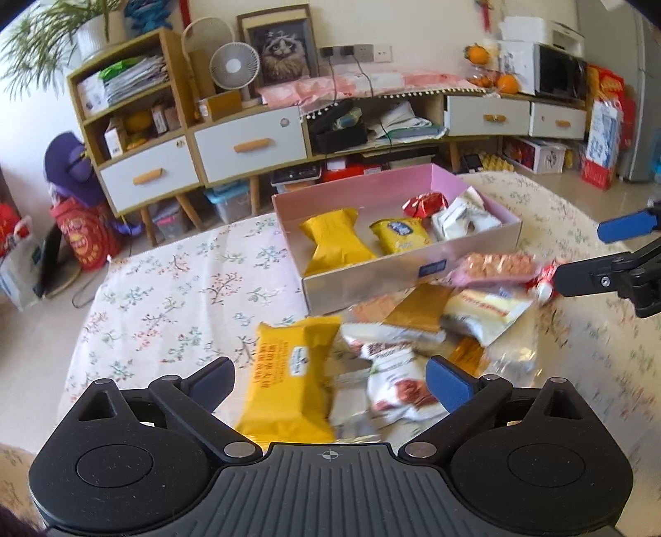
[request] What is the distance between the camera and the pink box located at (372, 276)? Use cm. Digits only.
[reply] 27.1
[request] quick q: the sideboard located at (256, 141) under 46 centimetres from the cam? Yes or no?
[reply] No.
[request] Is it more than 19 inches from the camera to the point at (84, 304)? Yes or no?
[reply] Yes.
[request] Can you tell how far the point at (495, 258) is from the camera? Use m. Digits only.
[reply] 0.253
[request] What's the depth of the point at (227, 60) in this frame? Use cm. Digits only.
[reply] 81.5
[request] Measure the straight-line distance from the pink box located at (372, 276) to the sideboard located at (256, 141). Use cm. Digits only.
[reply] 85.8
